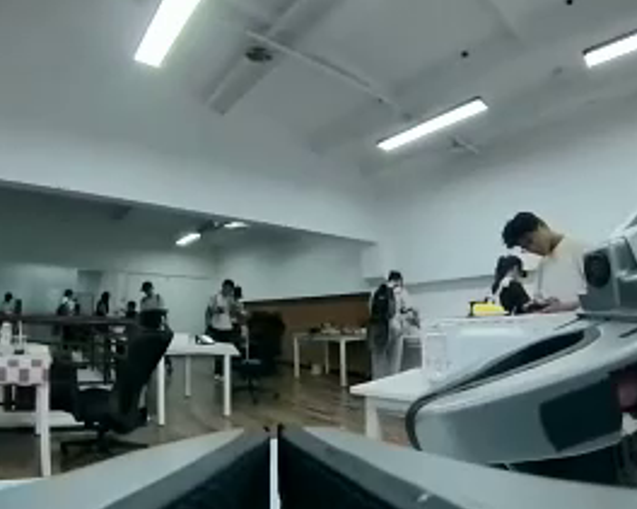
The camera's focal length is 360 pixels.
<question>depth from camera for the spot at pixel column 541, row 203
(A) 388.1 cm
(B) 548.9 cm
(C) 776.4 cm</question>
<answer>(A) 388.1 cm</answer>
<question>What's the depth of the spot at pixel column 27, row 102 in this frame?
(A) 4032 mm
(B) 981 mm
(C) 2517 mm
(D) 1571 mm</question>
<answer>(C) 2517 mm</answer>
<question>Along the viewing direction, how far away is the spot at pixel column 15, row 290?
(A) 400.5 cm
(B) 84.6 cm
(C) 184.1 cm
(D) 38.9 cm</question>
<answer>(A) 400.5 cm</answer>
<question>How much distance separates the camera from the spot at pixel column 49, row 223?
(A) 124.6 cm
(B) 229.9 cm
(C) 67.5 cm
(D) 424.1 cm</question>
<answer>(D) 424.1 cm</answer>
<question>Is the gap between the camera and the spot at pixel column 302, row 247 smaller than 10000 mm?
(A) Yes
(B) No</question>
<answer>(A) Yes</answer>
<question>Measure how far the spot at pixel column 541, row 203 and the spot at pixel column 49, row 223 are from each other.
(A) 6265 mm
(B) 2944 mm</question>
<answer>(A) 6265 mm</answer>
